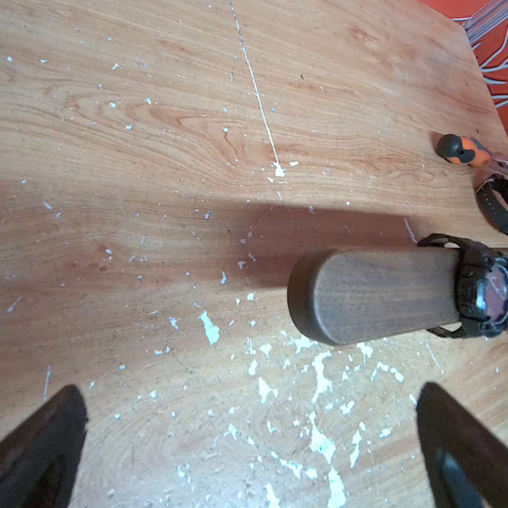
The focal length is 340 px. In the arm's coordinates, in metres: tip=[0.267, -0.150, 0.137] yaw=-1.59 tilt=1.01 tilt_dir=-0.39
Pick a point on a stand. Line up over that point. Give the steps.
Stand: pixel (371, 297)
Where the gripper would land: (138, 390)
Offset right in the picture ≈ 0.100 m
Offset up in the picture ≈ 0.044 m
Picture right, in the arm's axes = (cos(yaw), sin(yaw)) = (cos(-1.59), sin(-1.59)) = (-0.019, -1.000)
Picture up, in the arm's axes = (-sin(yaw), cos(yaw)) = (1.000, -0.019)
Move = offset right * picture right + offset up * picture up = 0.100 * (-0.019, -1.000) + 0.044 * (1.000, -0.019) = (0.042, -0.101) m
New position = tip + move = (0.267, -0.150) + (0.042, -0.101) = (0.309, -0.251) m
Distance to move = sqrt(0.042^2 + (-0.101)^2) = 0.109 m
Already lined up (within 0.02 m)? 0.109 >= 0.02, so no
